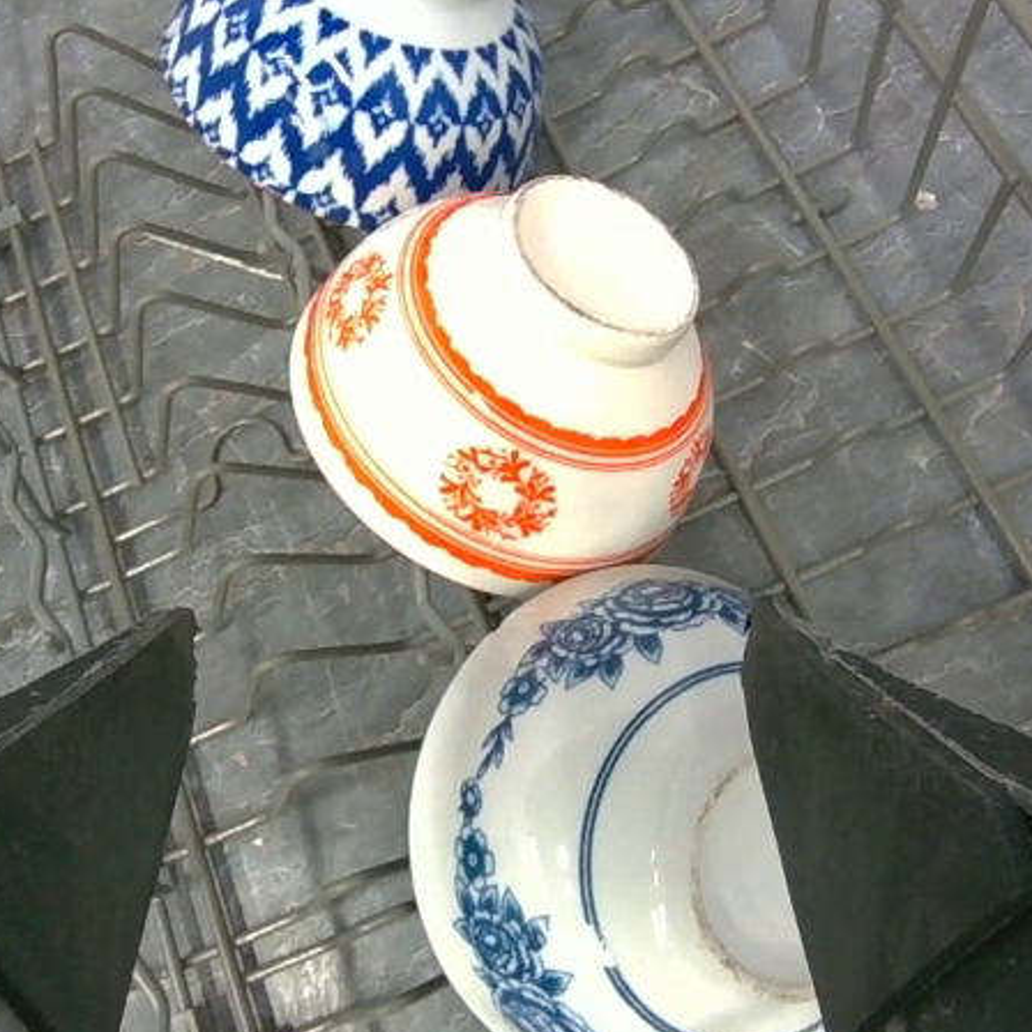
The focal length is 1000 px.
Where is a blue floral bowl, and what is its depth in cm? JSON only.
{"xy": [351, 70], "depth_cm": 25.0}
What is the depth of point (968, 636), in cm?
26.4
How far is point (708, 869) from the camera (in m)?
0.18
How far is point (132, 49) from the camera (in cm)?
37.8
